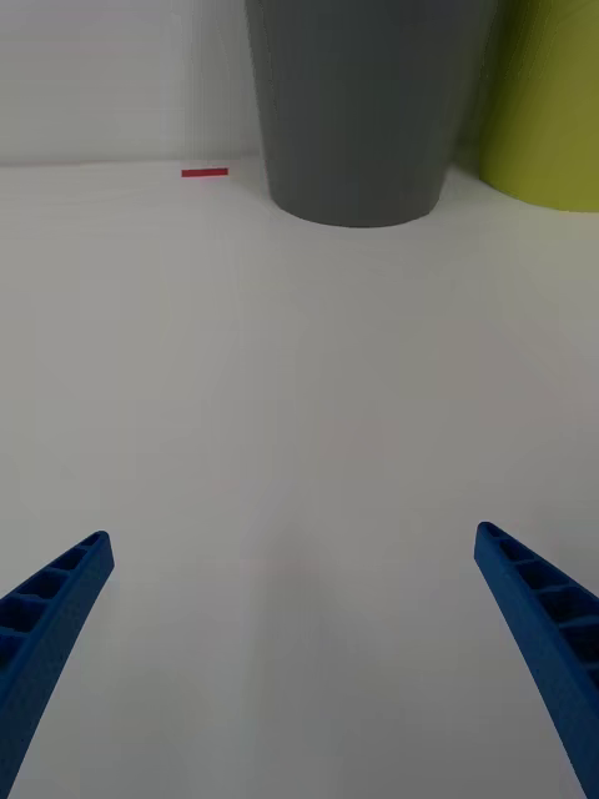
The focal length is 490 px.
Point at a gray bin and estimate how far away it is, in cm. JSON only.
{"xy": [346, 112], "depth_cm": 33.6}
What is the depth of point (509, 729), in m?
0.152
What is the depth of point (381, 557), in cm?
19.3
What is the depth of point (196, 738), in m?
0.150
